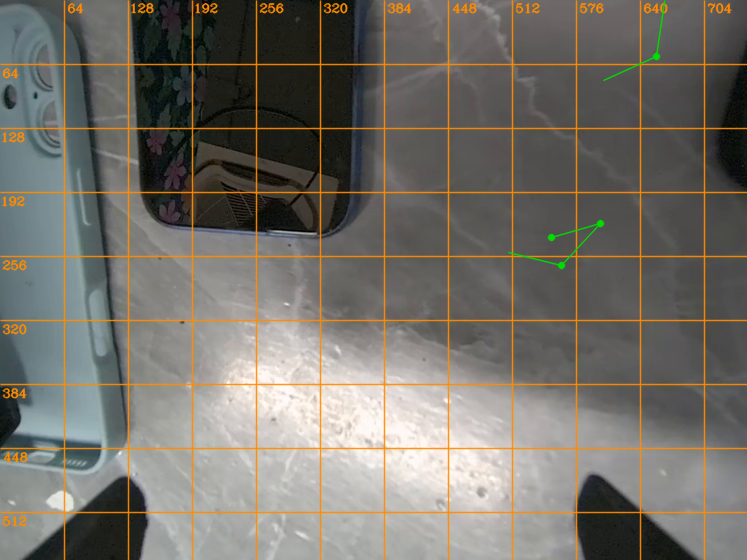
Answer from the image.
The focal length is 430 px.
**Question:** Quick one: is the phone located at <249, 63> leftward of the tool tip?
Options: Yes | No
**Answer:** Yes

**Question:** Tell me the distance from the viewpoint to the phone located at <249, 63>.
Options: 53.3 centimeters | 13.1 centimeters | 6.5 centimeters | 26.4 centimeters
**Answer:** 13.1 centimeters

